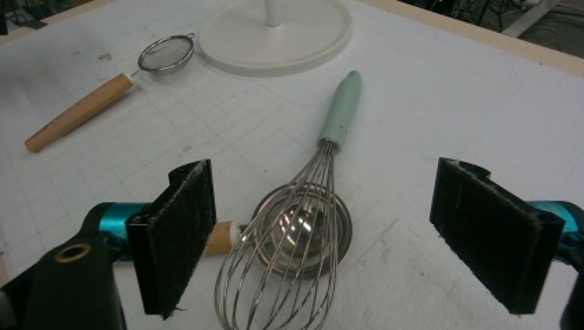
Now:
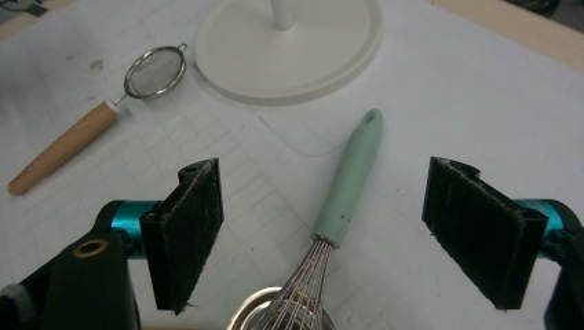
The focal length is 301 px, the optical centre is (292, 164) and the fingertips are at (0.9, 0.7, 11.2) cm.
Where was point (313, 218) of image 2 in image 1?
[315, 141]
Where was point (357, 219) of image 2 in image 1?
[350, 141]
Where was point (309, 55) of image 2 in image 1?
[297, 41]
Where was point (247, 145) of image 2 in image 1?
[251, 102]
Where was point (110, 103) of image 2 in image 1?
[127, 74]
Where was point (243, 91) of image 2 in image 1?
[245, 65]
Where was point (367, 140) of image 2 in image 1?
[351, 86]
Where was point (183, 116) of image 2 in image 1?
[192, 87]
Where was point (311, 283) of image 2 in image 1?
[322, 176]
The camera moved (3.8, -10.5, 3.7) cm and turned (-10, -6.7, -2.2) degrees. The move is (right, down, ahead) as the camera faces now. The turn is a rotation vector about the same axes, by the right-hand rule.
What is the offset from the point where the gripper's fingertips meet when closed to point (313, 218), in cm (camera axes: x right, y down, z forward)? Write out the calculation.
Match in image 1: (315, 141)
Lens distortion: small
Without the rotation = (315, 141) rotated by (10, 6.7, 2.2) degrees = (354, 88)
Parallax in y = 88 - 218 = -130 px
Pixels from centre = 88 - 164 = -76 px
Depth = (focal length * move down - pixels from centre * move ahead) / parallax = (301 * (-10.5) - (-76) * 3.7) / (-130) = (-3160.5 - (-281.2)) / (-130) = -2879.3 / (-130) = 22.1 cm
Right of the camera = (x - centre x) * depth / focal length = (313 - 292) * 22.1 / 301 = 1.5 cm
Down from the camera = (y - centre y) * depth / focal length = (218 - 164) * 22.1 / 301 = 4.0 cm
From the fingertips = (right, down, depth) - fingertips = (1.5, 4.0, 22.1) - (0.9, 0.7, 11.2) = (0.6, 3.3, 10.9) cm
If I closed now, would that point be between the fingertips? no
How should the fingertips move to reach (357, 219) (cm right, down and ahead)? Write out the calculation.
Match in image 1: (350, 141)
Lens distortion: small
Without the rotation = (350, 141) rotated by (10, 6.7, 2.2) degrees = (392, 88)
Parallax in y = 88 - 219 = -131 px
Pixels from centre = 88 - 164 = -76 px
Depth = (focal length * move down - pixels from centre * move ahead) / parallax = (301 * (-10.5) - (-76) * 3.7) / (-131) = (-3160.5 - (-281.2)) / (-131) = -2879.3 / (-131) = 22.0 cm
Right of the camera = (x - centre x) * depth / focal length = (357 - 292) * 22.0 / 301 = 4.8 cm
Down from the camera = (y - centre y) * depth / focal length = (219 - 164) * 22.0 / 301 = 4.0 cm
From the fingertips = (right, down, depth) - fingertips = (4.8, 4.0, 22.0) - (0.9, 0.7, 11.2) = (3.9, 3.3, 10.8) cm
If I closed now, would that point be between the fingertips? no
